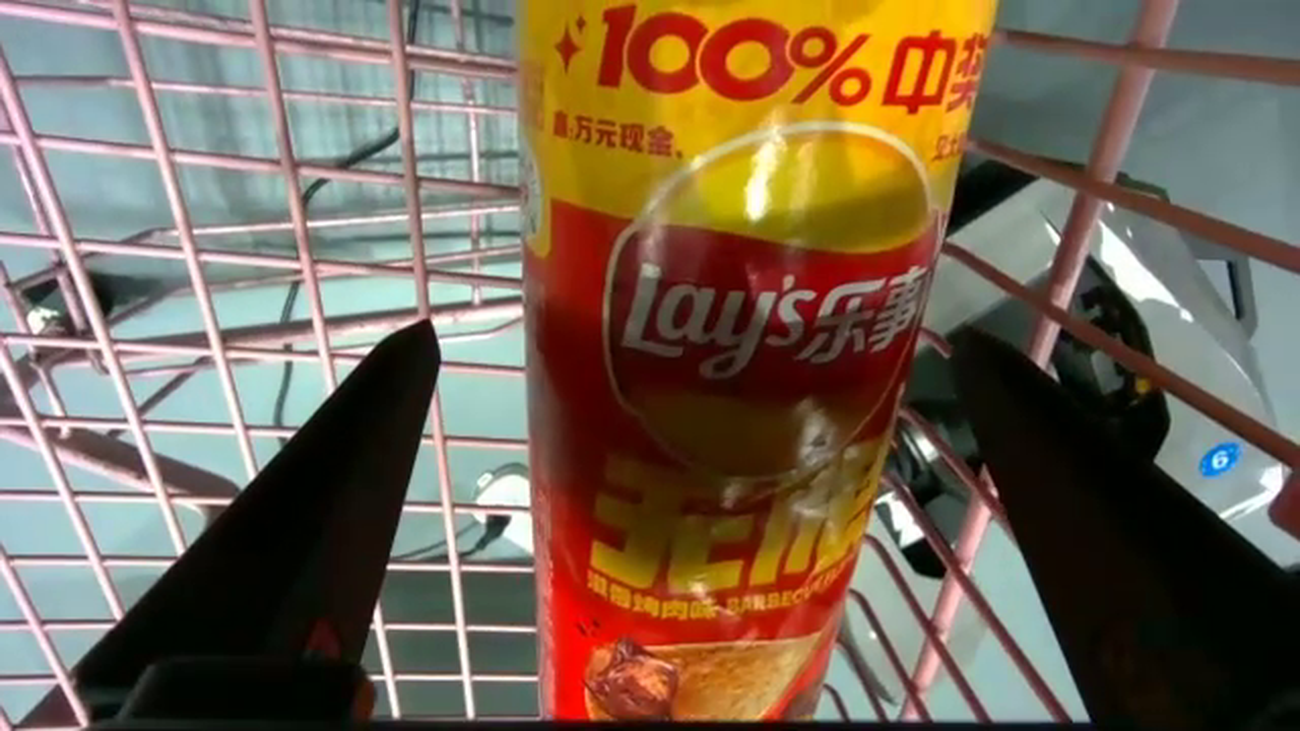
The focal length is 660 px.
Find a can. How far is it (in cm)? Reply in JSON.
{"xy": [742, 128], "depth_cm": 7.6}
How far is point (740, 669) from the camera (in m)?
0.118
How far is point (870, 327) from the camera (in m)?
0.092
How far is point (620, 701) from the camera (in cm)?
12.3
